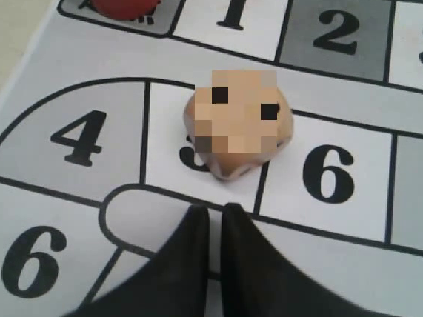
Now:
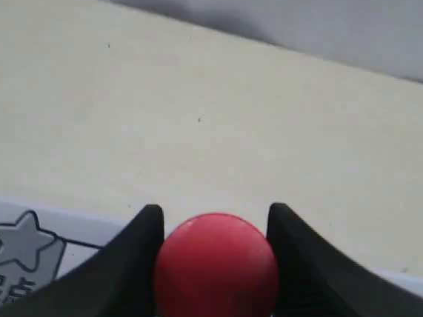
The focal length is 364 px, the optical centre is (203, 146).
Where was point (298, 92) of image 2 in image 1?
out of view
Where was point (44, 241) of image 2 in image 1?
out of view
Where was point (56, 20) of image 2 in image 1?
out of view
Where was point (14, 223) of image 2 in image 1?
out of view
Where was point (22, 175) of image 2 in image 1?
out of view
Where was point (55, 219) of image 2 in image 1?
out of view
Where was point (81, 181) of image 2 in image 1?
out of view
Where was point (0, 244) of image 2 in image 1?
out of view
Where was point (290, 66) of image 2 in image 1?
out of view
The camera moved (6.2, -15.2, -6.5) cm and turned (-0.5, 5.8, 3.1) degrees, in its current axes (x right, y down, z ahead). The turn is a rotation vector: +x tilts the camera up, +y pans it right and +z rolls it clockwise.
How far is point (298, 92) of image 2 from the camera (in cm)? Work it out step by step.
Same point in image 1: out of view, so can't triangulate
Depth ≈ 29.9 cm
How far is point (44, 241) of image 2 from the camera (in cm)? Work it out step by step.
Same point in image 1: out of view, so can't triangulate
Depth ≈ 23.4 cm
